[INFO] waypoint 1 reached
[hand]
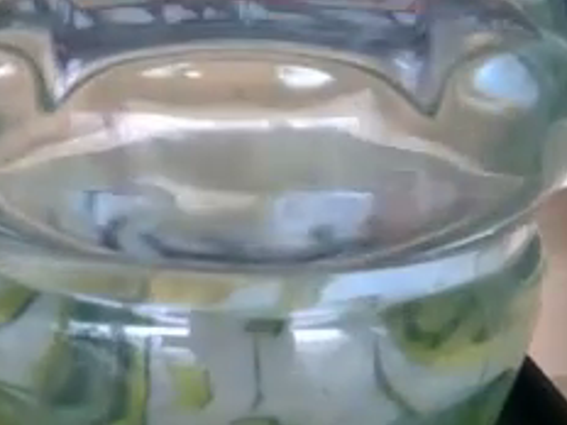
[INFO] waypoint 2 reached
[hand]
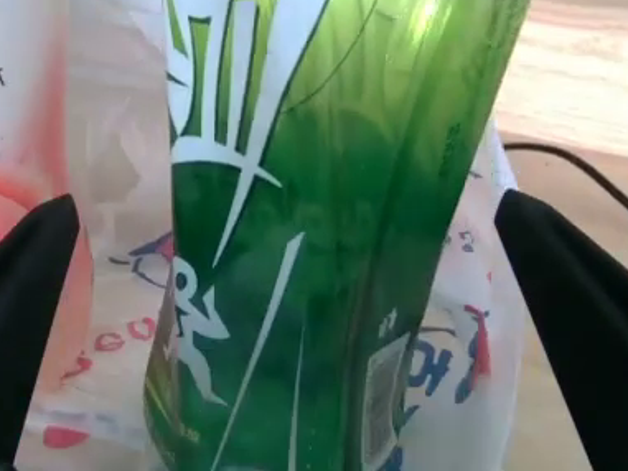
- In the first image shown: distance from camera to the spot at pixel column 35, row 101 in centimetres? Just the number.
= 7.1
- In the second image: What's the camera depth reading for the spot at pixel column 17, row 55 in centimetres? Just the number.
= 10.6
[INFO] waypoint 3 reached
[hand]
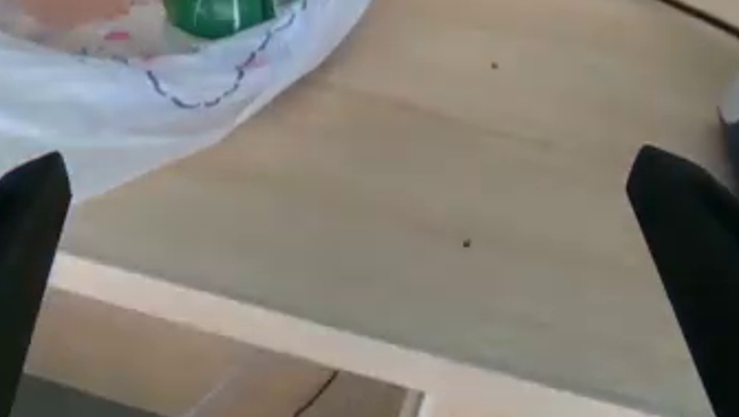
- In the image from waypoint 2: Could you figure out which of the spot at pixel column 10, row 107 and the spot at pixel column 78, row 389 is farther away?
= spot at pixel column 78, row 389
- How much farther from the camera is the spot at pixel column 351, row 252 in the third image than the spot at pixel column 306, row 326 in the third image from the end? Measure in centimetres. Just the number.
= 19.7
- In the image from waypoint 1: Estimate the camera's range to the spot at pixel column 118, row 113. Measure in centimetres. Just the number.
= 7.0
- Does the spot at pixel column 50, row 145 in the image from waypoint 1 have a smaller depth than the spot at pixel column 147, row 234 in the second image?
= yes
